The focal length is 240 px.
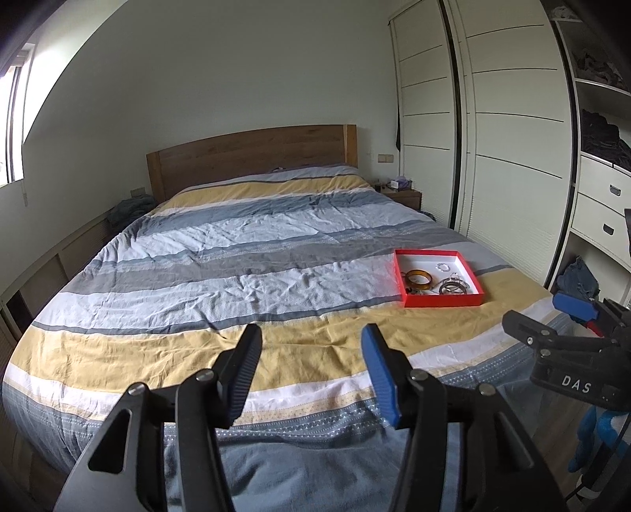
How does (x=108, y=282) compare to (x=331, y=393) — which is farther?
(x=108, y=282)

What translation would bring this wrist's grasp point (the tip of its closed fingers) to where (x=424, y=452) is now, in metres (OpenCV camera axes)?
(0.031, 0.016, -0.085)

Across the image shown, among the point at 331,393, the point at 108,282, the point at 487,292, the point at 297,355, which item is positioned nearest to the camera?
the point at 331,393

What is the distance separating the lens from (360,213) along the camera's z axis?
113.1 centimetres

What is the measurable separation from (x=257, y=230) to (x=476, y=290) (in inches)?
32.45

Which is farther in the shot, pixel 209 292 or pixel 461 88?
pixel 461 88

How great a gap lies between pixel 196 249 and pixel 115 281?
0.347 metres

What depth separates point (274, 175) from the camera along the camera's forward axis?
1707 millimetres

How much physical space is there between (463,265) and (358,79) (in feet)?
6.749

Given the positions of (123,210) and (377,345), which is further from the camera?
(123,210)

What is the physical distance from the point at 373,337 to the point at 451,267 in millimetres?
636

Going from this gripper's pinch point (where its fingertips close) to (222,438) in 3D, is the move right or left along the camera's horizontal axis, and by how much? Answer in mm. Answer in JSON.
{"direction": "left", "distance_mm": 120}

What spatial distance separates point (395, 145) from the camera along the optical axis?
2086 millimetres

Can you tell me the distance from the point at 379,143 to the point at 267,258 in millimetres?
1906

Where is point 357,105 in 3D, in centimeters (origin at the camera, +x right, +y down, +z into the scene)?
(41.6, -146.3, 184.0)

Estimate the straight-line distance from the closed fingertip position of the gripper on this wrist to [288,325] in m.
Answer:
0.363

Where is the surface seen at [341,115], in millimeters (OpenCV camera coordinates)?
(262, -1343, 1860)

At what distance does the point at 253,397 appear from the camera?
32.6cm

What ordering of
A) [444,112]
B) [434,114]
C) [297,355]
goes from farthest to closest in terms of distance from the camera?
[434,114] > [444,112] > [297,355]

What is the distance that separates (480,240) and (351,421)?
158.6cm

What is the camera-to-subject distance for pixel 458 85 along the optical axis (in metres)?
1.120

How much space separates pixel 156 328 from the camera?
459mm

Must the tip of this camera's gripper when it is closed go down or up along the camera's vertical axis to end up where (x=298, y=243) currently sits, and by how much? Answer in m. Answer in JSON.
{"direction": "up", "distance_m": 0.108}

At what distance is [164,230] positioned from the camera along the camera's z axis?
1103 millimetres

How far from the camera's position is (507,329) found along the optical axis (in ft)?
0.445

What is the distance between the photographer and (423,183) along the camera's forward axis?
6.188 ft

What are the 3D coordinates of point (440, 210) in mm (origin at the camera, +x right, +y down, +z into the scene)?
(1038, -440, 1739)
